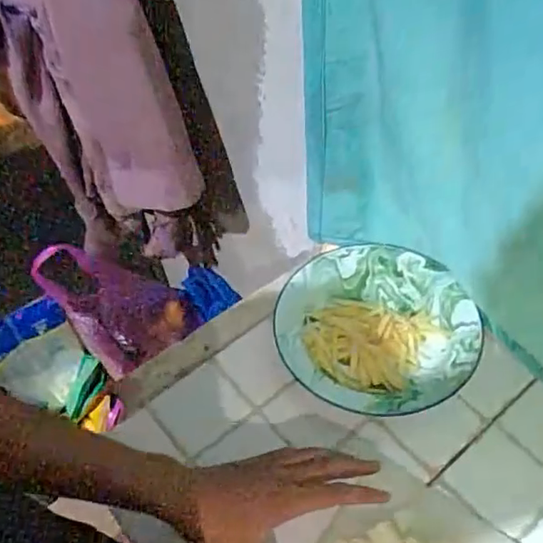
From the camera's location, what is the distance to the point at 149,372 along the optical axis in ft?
2.075

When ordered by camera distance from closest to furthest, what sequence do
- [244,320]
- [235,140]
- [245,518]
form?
[245,518] < [244,320] < [235,140]

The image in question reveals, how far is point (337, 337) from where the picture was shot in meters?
0.609

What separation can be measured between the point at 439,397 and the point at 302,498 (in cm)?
17.3

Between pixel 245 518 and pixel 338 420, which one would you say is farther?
pixel 338 420

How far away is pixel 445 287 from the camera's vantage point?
0.625m

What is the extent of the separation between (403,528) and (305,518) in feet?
0.280

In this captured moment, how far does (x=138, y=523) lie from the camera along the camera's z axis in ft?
1.449

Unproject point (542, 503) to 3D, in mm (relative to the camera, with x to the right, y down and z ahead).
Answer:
(245, 210, 499)

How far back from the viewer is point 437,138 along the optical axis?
0.584 m

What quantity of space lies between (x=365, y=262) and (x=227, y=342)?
184 millimetres

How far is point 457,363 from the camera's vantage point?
0.563 meters

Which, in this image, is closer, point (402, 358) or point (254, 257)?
point (402, 358)

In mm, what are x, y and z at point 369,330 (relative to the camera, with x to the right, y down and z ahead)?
(106, 64, 608)

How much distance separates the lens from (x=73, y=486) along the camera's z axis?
0.433 metres

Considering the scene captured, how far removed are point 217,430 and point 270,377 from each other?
93 millimetres

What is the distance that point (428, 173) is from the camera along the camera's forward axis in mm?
604

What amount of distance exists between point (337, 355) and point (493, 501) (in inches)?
7.99

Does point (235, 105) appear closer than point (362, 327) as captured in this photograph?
No

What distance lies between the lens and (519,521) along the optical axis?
1.598 ft

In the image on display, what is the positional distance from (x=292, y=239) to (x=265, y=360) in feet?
0.777

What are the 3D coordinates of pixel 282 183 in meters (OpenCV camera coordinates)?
(0.015, -0.115, 0.753)

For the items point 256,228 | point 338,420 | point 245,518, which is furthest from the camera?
point 256,228
